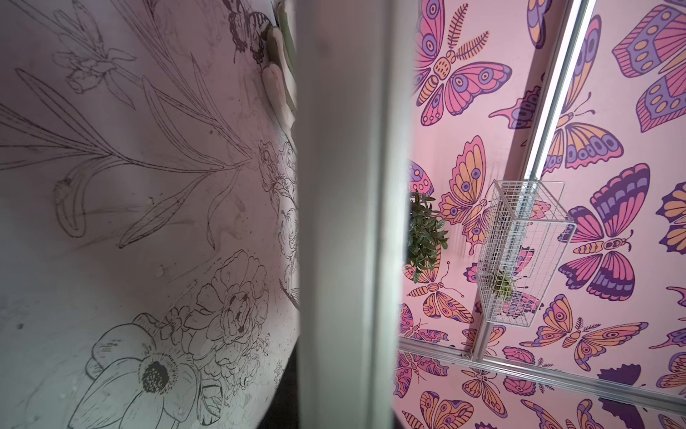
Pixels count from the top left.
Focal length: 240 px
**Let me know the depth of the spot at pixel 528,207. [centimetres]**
52.7 centimetres

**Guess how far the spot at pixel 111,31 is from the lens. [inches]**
5.1 inches

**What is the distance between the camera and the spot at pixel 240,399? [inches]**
9.3 inches

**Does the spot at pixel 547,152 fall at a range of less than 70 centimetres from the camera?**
yes

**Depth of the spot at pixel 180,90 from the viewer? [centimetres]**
16.7 centimetres

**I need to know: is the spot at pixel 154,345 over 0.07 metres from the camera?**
yes

